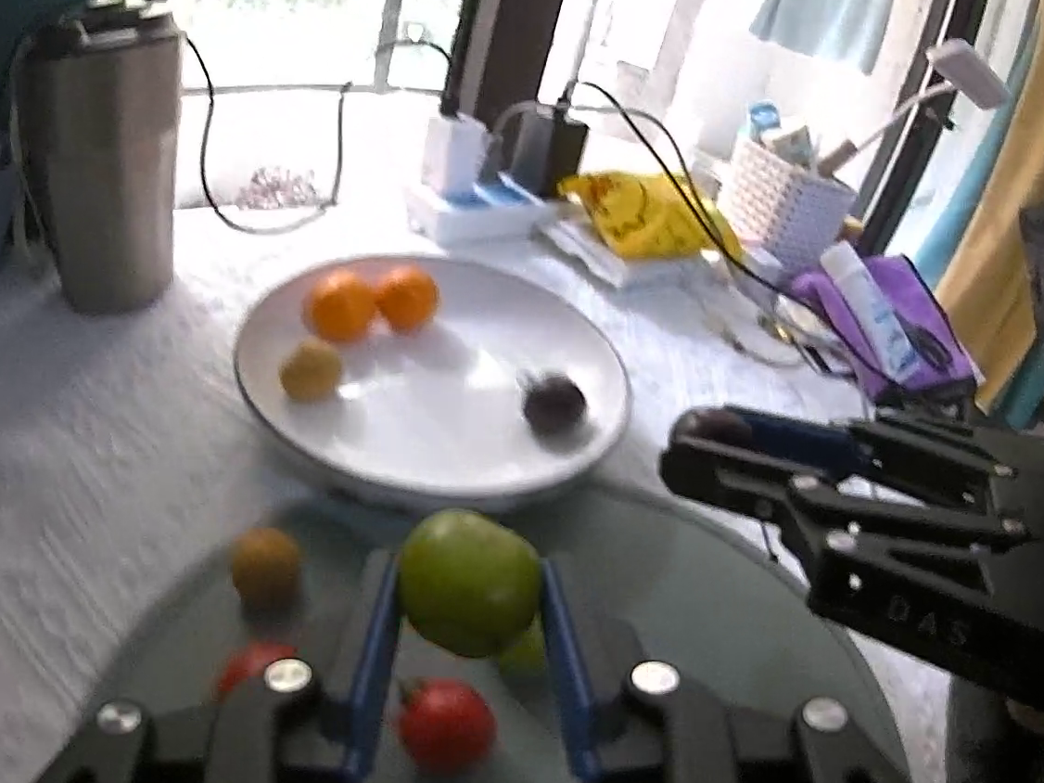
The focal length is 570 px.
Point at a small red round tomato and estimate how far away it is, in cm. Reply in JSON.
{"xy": [447, 724], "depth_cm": 13.7}
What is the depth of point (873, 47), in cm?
93.8
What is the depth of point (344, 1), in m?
1.389
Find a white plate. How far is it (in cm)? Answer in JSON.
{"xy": [426, 427], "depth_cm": 24.5}
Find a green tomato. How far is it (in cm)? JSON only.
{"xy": [467, 577], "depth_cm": 10.6}
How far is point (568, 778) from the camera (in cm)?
15.0
